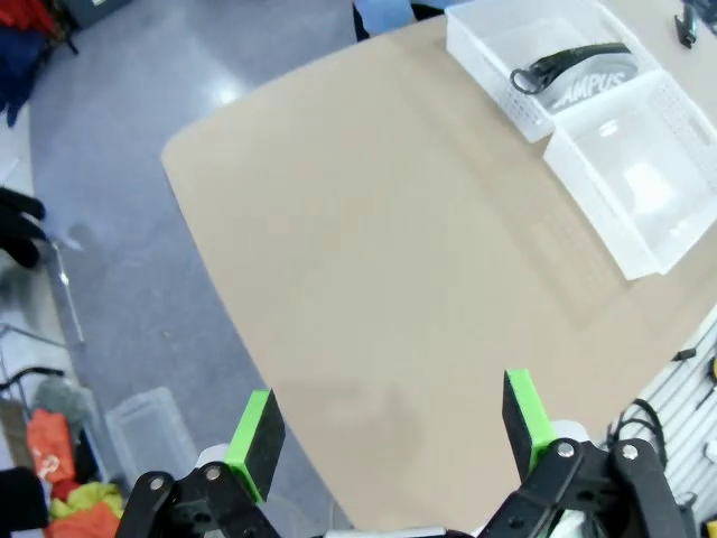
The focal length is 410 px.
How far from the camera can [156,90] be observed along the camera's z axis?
1.62m

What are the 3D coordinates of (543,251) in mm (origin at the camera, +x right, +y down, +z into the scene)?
(215, -28, 446)

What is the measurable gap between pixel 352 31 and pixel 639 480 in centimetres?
201.9

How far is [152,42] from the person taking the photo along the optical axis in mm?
1720

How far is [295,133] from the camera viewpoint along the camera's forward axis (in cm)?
48.9

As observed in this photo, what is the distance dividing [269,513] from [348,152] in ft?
3.84

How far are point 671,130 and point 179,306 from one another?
1.48 metres

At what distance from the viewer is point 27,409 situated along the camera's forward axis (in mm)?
1067

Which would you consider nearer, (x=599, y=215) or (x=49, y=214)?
(x=599, y=215)

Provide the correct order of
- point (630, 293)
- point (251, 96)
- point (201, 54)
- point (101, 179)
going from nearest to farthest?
point (630, 293) < point (251, 96) < point (101, 179) < point (201, 54)

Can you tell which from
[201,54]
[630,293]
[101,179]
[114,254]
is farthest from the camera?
[201,54]

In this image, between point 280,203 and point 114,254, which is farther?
point 114,254

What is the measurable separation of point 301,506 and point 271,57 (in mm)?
1826

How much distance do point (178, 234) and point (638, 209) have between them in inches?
56.78

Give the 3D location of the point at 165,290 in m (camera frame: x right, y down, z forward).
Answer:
(-0.715, 0.055, 1.372)

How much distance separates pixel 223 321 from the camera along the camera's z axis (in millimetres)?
1345

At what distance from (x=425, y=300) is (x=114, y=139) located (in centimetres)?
176.7

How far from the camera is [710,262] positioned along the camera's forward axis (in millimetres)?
438

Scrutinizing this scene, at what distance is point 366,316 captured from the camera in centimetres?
42.9

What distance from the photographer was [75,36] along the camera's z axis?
179.9 centimetres

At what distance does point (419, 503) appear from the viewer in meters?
0.38

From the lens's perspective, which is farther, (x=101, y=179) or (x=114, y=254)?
(x=101, y=179)

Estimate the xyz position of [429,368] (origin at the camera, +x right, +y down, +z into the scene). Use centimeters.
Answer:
(7.2, 9.6, 41.4)
